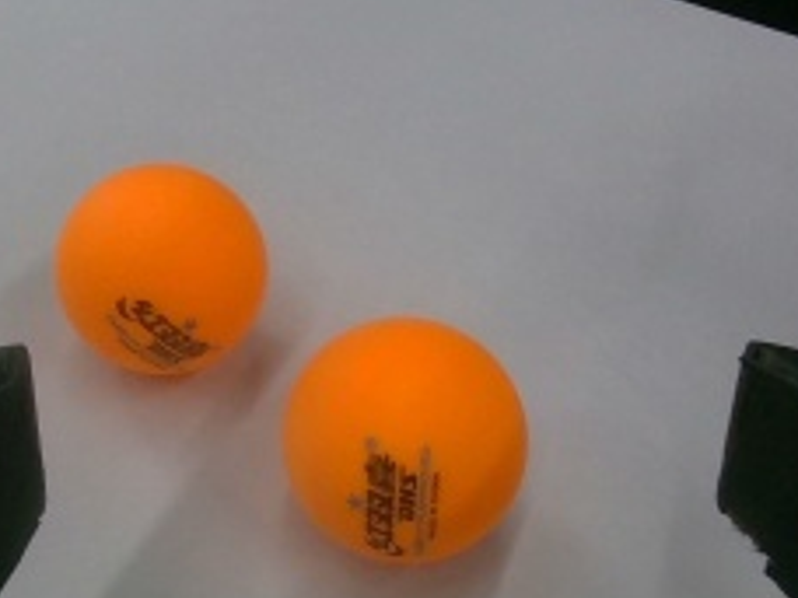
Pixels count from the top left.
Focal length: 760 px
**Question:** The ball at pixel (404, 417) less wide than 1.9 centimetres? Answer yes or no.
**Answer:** No.

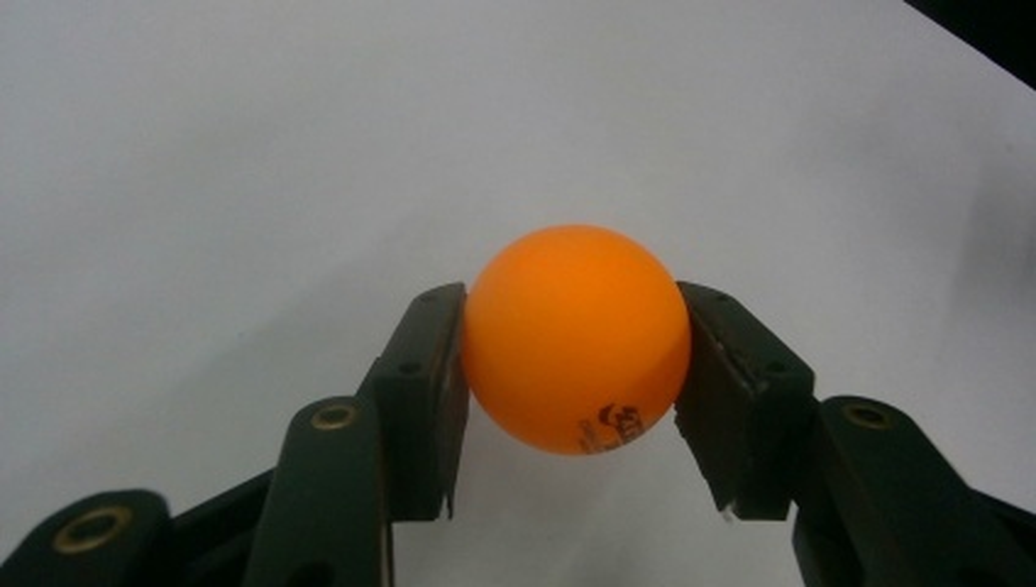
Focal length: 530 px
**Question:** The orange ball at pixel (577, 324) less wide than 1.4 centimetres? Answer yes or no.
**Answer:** No.

